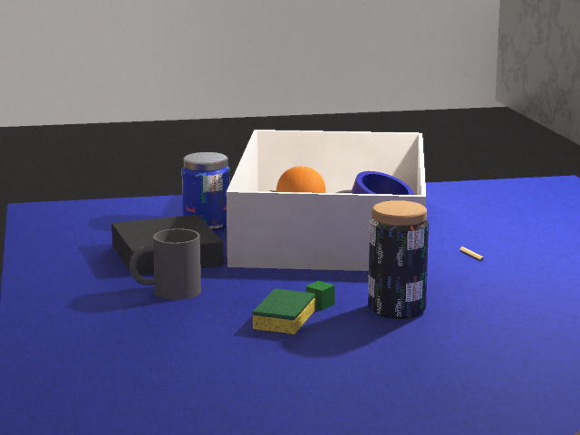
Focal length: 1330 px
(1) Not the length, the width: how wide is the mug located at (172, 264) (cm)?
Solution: 10
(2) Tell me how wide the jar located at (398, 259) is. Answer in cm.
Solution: 8
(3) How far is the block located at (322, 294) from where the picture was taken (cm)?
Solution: 187
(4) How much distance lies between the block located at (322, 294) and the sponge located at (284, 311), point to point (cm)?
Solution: 9
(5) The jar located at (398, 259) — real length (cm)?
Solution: 16
